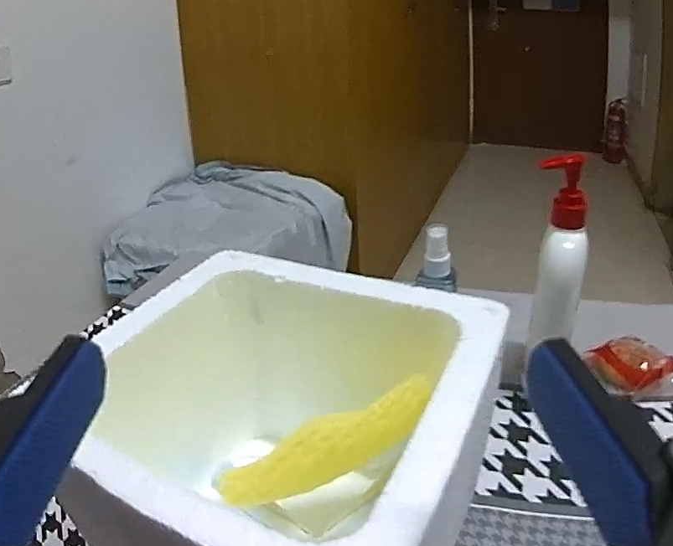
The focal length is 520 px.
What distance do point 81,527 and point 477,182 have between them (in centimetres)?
305.5

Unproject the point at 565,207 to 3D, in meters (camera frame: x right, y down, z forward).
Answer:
(0.168, -0.044, 0.349)

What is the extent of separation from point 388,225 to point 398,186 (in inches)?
7.32

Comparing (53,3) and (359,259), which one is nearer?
(53,3)

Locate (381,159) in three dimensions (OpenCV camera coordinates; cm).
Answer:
(15.8, -38.9, 174.2)

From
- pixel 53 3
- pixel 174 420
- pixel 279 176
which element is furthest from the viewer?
pixel 279 176

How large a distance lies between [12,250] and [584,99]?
3637mm

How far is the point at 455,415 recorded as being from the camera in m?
0.19

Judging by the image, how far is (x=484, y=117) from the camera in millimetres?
3661

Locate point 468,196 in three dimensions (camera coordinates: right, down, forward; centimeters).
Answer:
(75.4, -42.1, 283.1)

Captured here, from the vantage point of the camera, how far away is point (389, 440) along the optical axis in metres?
0.23

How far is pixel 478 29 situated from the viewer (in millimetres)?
3358

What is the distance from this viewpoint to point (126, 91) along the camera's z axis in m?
1.33

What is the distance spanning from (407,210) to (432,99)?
664 mm

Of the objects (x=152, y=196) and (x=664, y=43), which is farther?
(x=664, y=43)

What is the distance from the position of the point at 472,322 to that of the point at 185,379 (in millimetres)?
159

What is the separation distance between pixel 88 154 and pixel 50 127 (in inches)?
5.91

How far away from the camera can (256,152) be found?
1.60 metres

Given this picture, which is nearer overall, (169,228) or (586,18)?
(169,228)

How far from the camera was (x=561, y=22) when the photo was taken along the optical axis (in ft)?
10.16

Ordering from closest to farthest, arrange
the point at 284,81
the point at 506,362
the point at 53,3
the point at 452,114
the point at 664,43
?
the point at 506,362, the point at 53,3, the point at 284,81, the point at 664,43, the point at 452,114

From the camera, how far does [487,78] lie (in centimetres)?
350.5

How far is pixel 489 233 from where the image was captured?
7.932ft
